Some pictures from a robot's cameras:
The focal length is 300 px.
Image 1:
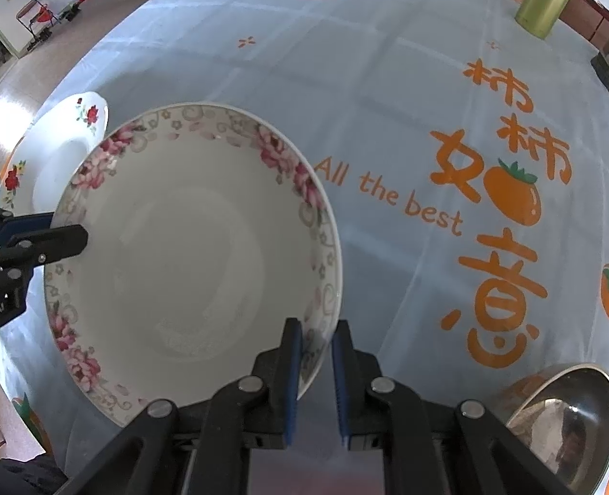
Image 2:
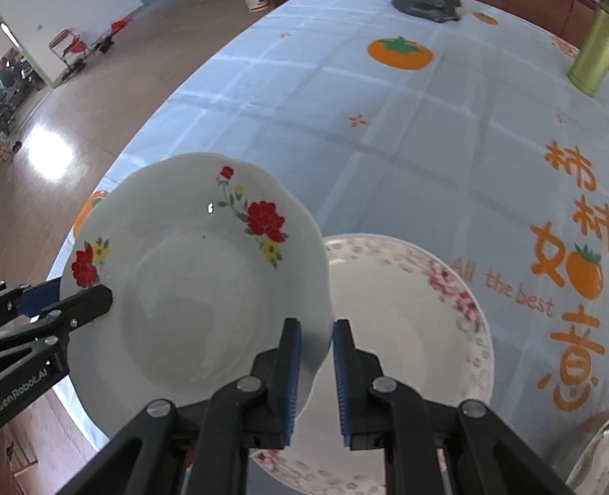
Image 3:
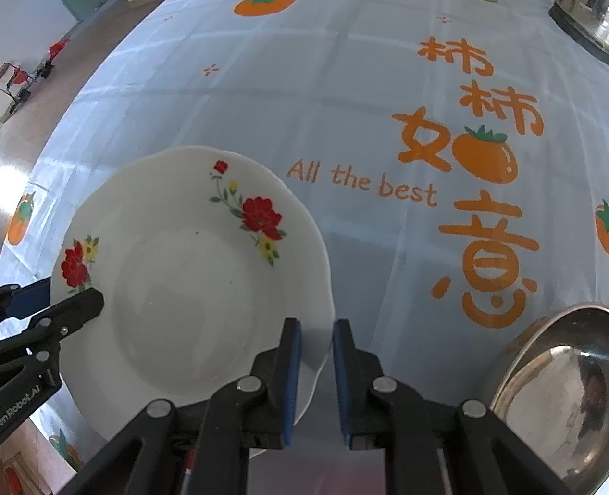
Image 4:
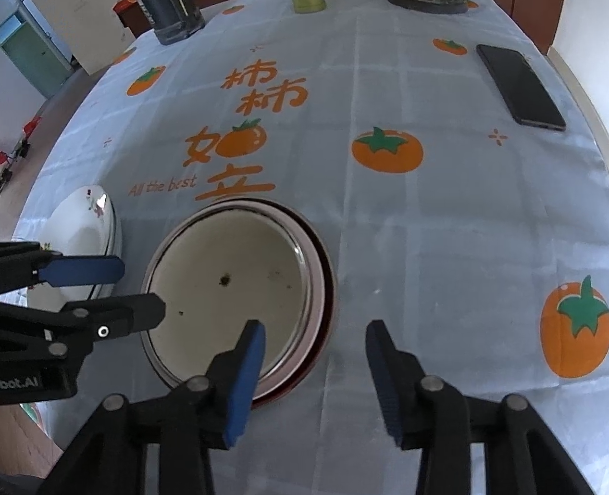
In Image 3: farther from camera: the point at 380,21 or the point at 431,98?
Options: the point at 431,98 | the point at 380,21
the point at 380,21
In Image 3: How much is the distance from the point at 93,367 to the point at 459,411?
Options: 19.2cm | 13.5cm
19.2cm
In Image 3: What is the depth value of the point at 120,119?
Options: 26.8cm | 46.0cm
26.8cm
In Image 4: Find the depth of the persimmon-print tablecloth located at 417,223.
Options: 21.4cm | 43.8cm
21.4cm
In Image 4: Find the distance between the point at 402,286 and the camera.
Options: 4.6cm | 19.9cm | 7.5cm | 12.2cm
19.9cm
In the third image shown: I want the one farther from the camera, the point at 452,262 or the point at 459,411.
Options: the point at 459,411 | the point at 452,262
the point at 452,262
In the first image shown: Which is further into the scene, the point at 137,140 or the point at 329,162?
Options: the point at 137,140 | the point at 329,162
the point at 329,162
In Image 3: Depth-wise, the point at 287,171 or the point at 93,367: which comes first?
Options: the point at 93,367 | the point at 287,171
the point at 93,367
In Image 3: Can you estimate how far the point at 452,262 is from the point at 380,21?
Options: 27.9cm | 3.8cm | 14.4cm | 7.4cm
27.9cm
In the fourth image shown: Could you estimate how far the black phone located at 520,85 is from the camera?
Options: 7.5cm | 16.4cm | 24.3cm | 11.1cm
24.3cm
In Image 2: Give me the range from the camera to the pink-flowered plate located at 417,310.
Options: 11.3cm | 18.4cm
18.4cm
